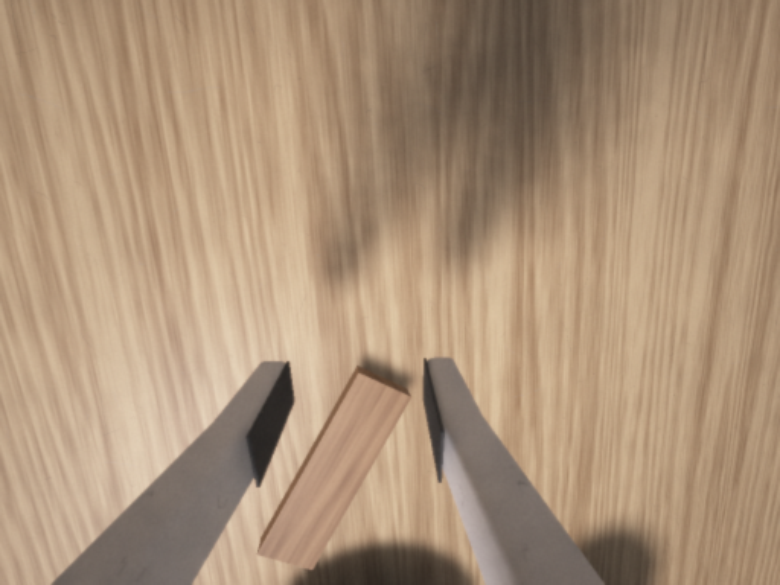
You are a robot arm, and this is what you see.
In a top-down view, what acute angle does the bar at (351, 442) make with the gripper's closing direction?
59°
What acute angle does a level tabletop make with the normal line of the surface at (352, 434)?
90°
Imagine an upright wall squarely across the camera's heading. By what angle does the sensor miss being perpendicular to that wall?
14°
